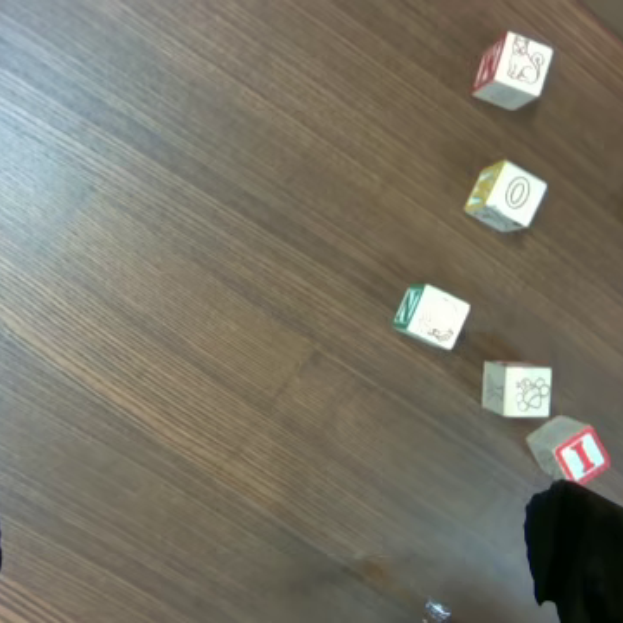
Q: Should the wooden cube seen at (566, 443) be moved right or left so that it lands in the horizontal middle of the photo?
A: Left.
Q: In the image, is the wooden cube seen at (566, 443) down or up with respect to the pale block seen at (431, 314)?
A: Down.
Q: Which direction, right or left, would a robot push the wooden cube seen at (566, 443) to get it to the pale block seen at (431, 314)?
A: Left.
